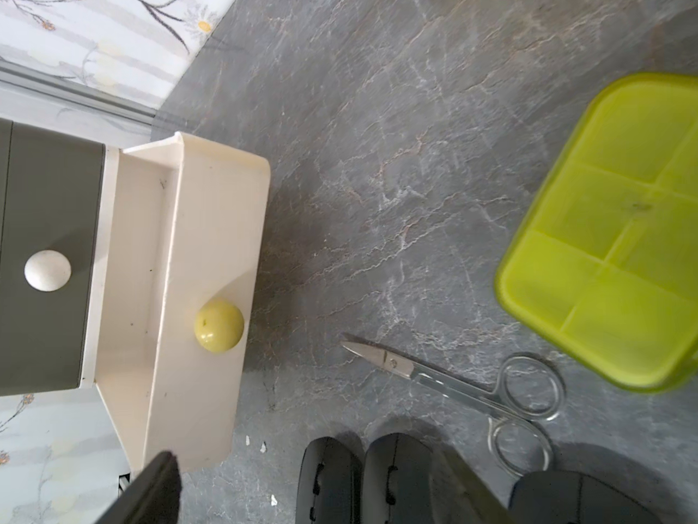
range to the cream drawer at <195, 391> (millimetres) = 206
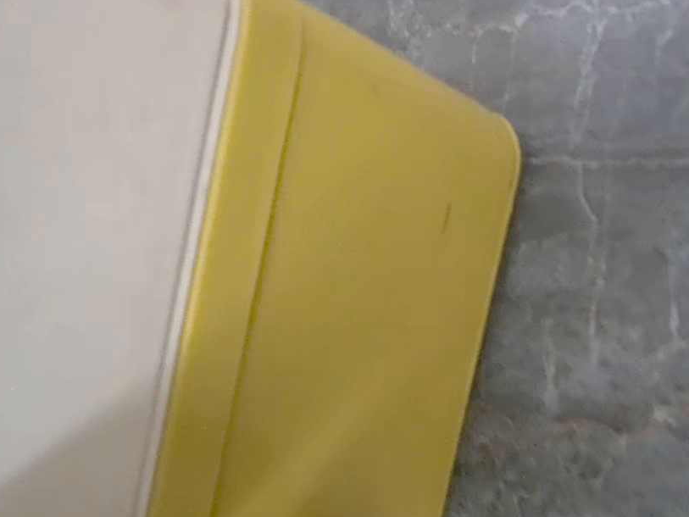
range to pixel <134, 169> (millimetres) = 75
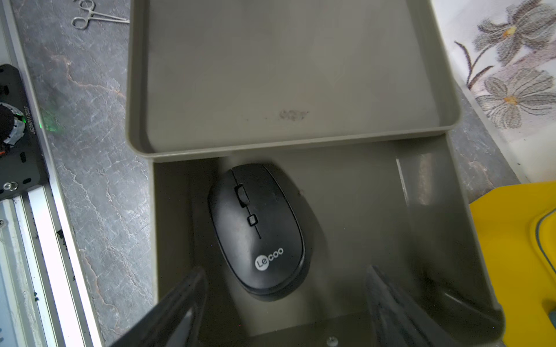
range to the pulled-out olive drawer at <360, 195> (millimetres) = 173
